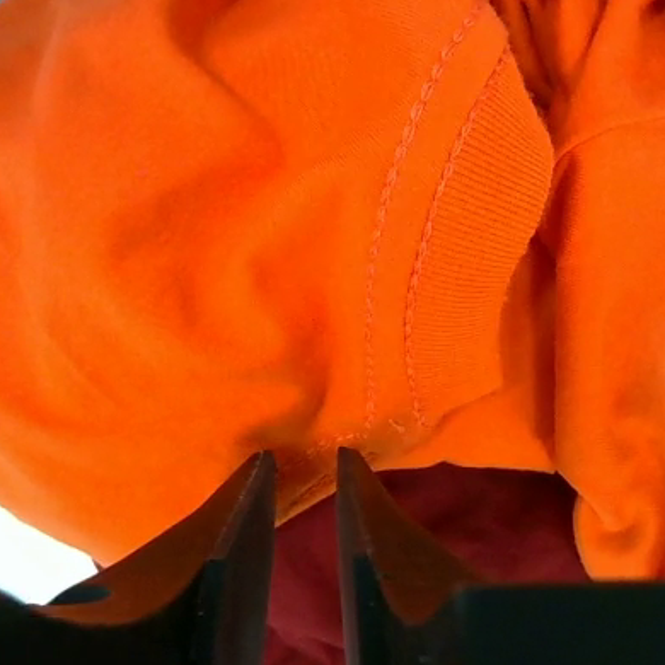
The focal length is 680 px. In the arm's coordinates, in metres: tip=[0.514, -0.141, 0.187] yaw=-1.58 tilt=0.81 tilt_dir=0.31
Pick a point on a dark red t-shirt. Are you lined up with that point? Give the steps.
Dark red t-shirt: pixel (464, 526)
Where the gripper would land if lowered vertically: (305, 463)
Error right in the image: about 0.029 m
Error up in the image: about -0.026 m
Image right, in the arm's axes = (cos(yaw), sin(yaw)) = (cos(-1.58), sin(-1.58)) = (-0.009, -1.000)
Image up, in the arm's axes = (-sin(yaw), cos(yaw)) = (1.000, -0.009)
Move = error right * image right + error up * image up = 0.029 * (-0.009, -1.000) + (-0.026) * (1.000, -0.009) = (-0.026, -0.029) m
Target = tip + move = (0.514, -0.141) + (-0.026, -0.029) = (0.488, -0.170) m
Length of the move = sqrt((-0.026)^2 + (-0.029)^2) = 0.039 m
Lined up (within 0.02 m)? 0.039 >= 0.02, so no
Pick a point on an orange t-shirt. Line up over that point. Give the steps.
Orange t-shirt: pixel (207, 219)
Where the gripper would land if lowered vertically: (305, 463)
Error right in the image: about -0.013 m
Error up in the image: about 0.052 m
Image right, in the arm's axes = (cos(yaw), sin(yaw)) = (cos(-1.58), sin(-1.58)) = (-0.009, -1.000)
Image up, in the arm's axes = (-sin(yaw), cos(yaw)) = (1.000, -0.009)
Move = error right * image right + error up * image up = -0.013 * (-0.009, -1.000) + 0.052 * (1.000, -0.009) = (0.052, 0.013) m
Target = tip + move = (0.514, -0.141) + (0.052, 0.013) = (0.566, -0.128) m
Length of the move = sqrt(0.052^2 + 0.013^2) = 0.054 m
Lined up to begin with (within 0.02 m)? 0.054 >= 0.02, so no
